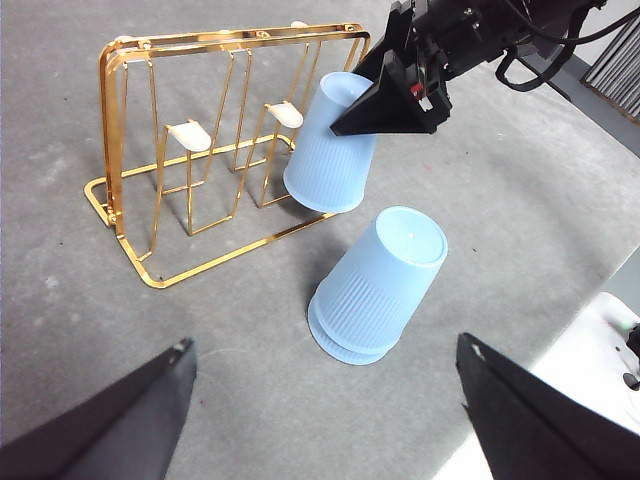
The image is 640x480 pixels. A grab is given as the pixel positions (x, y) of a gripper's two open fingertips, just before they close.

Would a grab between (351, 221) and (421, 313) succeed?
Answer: Yes

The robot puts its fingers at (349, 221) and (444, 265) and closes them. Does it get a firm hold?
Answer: Yes

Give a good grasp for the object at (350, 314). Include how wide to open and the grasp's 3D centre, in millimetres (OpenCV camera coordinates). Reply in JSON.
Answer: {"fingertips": [[345, 232], [437, 301]], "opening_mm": 84, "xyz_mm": [46, 19, 335]}

